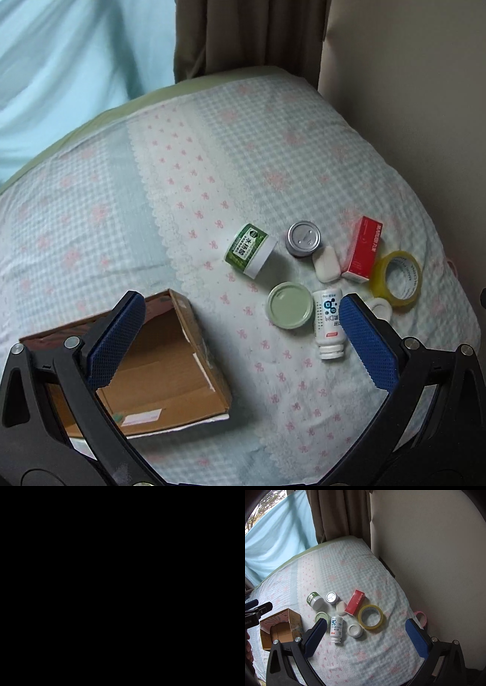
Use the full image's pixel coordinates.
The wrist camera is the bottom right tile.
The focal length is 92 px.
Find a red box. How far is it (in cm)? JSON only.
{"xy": [355, 602], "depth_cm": 36.4}
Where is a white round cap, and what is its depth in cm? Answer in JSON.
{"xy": [355, 630], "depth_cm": 30.9}
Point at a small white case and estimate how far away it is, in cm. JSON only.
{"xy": [341, 607], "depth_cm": 38.0}
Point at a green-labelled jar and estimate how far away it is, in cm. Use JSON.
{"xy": [314, 601], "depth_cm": 34.6}
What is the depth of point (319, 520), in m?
0.47
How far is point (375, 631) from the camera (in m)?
0.34
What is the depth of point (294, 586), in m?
0.45
